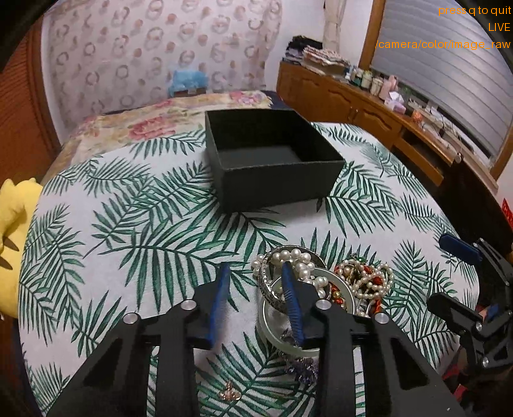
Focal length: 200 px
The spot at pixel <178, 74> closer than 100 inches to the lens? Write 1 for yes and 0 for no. 1
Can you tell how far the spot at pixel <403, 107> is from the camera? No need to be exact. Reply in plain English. Approximately 36 inches.
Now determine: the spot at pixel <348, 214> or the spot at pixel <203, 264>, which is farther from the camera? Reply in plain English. Farther: the spot at pixel <348, 214>
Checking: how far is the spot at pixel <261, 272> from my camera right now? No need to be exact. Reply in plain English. The spot at pixel <261, 272> sits about 5 inches away.
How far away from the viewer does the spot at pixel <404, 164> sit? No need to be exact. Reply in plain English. I'd say 38 inches.
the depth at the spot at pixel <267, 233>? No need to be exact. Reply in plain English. The depth is 7 inches.
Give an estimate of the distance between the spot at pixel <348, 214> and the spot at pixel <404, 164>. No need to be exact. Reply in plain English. Approximately 47 inches.
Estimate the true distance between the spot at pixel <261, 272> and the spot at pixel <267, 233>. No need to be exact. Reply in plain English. It comes to 2 inches.
